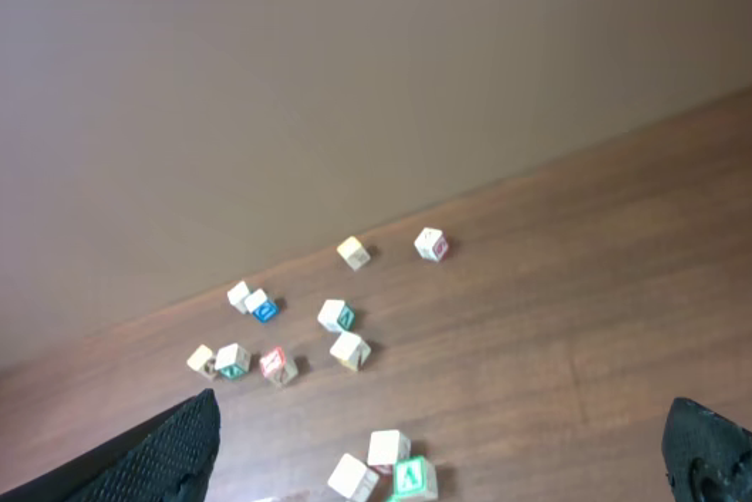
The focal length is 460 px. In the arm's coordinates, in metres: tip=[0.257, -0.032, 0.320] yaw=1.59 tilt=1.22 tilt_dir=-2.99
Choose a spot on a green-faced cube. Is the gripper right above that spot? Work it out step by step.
Green-faced cube: pixel (415, 474)
Spot straight below the gripper: below the picture
Offset right in the picture ≈ -0.137 m
Offset up in the picture ≈ 0.099 m
Picture right, in the arm's axes = (cos(yaw), sin(yaw)) = (cos(1.59), sin(1.59)) = (-0.019, 1.000)
Picture up, in the arm's axes = (-sin(yaw), cos(yaw)) = (-1.000, -0.019)
Move = offset right * picture right + offset up * picture up = -0.137 * (-0.019, 1.000) + 0.099 * (-1.000, -0.019) = (-0.096, -0.139) m
Target = tip + move = (0.257, -0.032) + (-0.096, -0.139) = (0.161, -0.171) m
Distance to move = sqrt((-0.096)^2 + (-0.139)^2) = 0.169 m
Lined up (within 0.02 m)? 0.169 >= 0.02, so no
